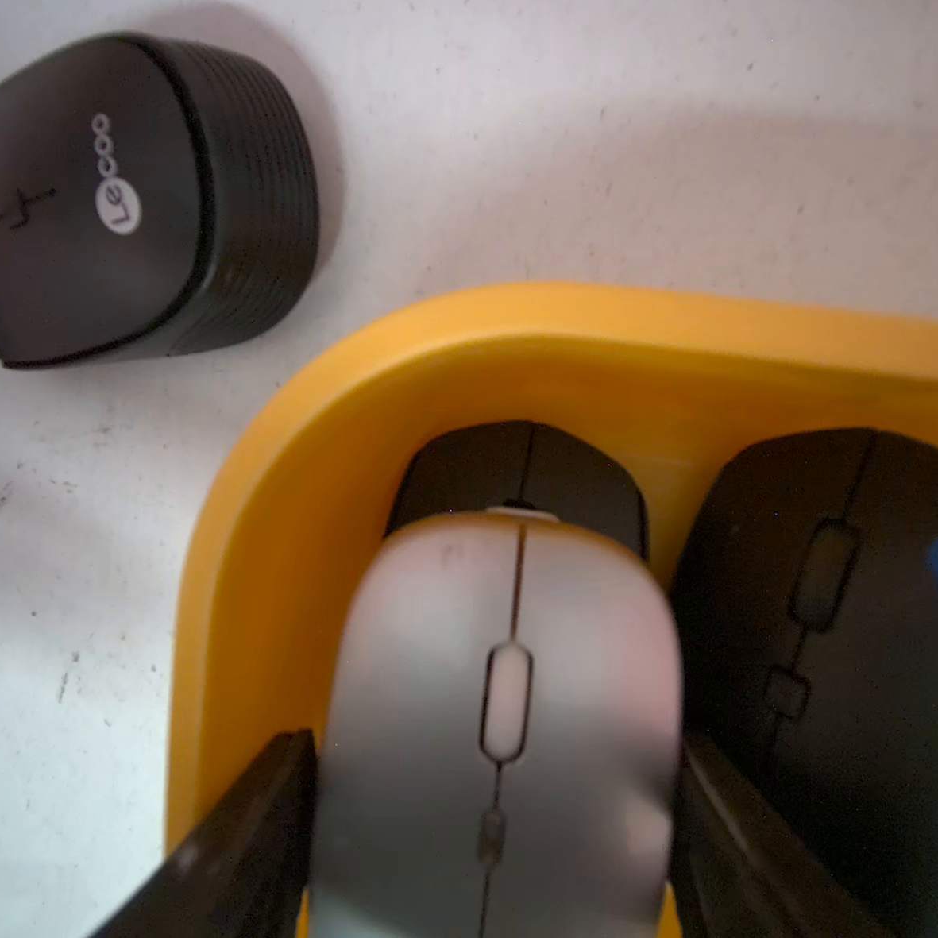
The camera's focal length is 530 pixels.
The gap between the jaw tips and the silver mouse is about 2.5 cm.
